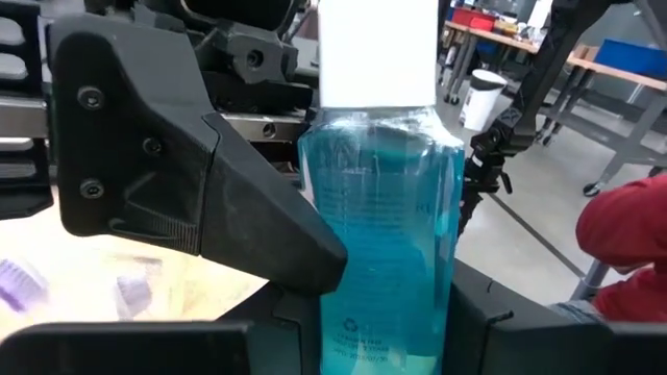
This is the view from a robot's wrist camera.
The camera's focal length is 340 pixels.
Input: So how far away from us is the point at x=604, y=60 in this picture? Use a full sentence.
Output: The camera sees the point at x=604, y=60 at a depth of 2.766 m.
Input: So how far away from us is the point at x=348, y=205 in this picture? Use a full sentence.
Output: The camera sees the point at x=348, y=205 at a depth of 0.067 m.
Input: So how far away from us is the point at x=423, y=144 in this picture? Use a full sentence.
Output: The camera sees the point at x=423, y=144 at a depth of 0.062 m.
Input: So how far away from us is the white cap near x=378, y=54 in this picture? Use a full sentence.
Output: The camera sees the white cap near x=378, y=54 at a depth of 0.068 m.
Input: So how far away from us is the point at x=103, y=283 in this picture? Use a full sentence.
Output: The camera sees the point at x=103, y=283 at a depth of 0.352 m.
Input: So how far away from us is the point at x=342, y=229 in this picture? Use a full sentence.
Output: The camera sees the point at x=342, y=229 at a depth of 0.070 m.
